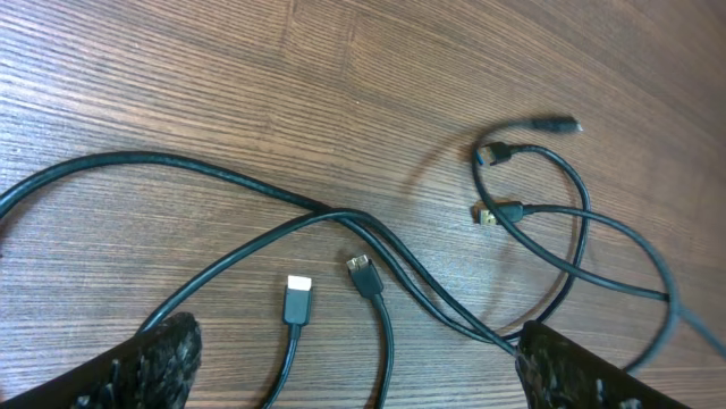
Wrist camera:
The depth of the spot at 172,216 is 18 centimeters.
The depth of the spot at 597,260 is 33 centimeters.
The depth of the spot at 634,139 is 35 centimeters.
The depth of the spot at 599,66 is 32 centimeters.
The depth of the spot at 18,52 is 15 centimeters.
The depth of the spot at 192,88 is 18 centimeters.
